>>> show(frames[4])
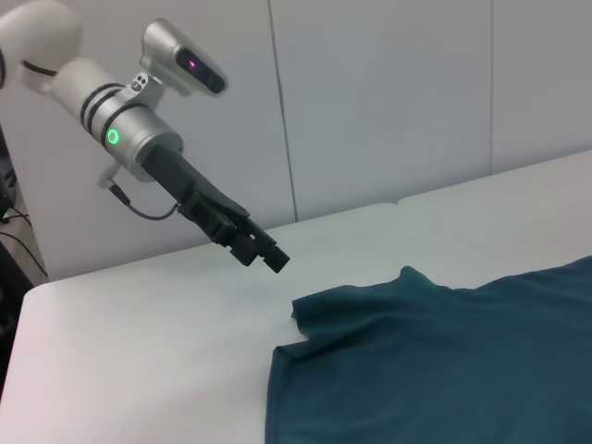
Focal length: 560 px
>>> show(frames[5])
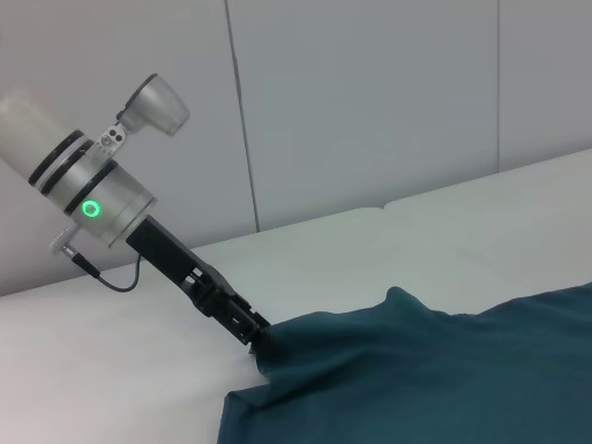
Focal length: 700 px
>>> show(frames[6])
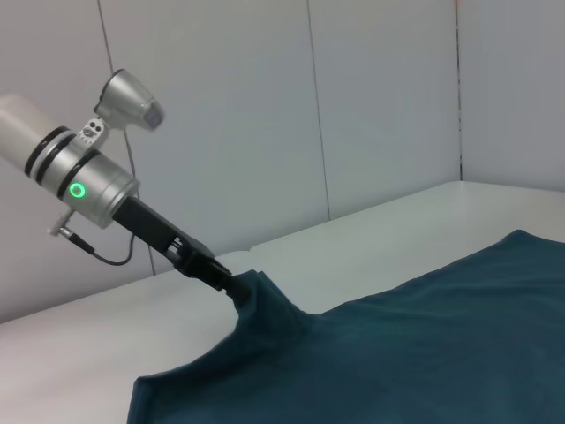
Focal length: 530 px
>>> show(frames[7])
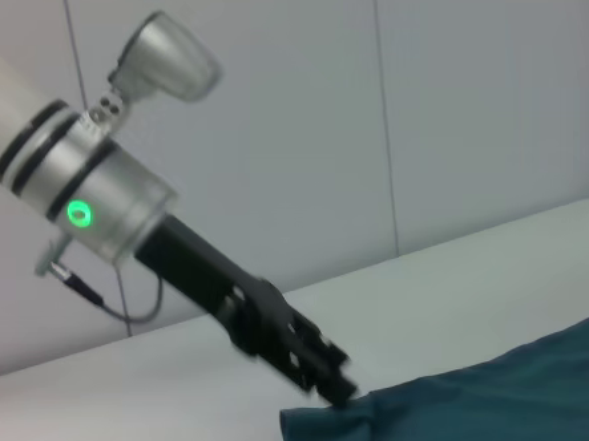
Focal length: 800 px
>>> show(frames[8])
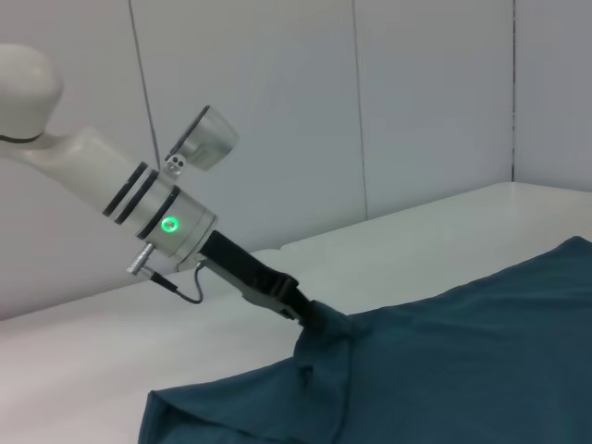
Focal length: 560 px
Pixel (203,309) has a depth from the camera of 720 mm.
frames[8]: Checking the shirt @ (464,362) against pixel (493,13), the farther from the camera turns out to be pixel (493,13).
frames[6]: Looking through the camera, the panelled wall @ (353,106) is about 1030 mm away.
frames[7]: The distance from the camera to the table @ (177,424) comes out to 662 mm.
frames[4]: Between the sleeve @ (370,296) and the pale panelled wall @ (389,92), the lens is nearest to the sleeve.
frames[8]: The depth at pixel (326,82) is 905 mm.
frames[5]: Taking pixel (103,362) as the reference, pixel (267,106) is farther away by 198 mm.
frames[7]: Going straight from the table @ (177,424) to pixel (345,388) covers 165 mm.
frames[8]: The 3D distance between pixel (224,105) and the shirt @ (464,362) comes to 502 mm.
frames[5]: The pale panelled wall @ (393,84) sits 885 mm from the camera.
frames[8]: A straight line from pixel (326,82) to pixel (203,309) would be 419 mm long.
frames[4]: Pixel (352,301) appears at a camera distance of 603 mm.
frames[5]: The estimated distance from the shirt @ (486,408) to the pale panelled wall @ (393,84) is 494 mm.
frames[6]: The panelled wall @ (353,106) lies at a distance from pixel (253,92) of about 224 mm.
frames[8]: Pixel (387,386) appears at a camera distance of 502 mm.
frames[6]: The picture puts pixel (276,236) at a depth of 1000 mm.
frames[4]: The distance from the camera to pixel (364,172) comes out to 911 mm.
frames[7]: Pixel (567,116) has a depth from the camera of 1159 mm.
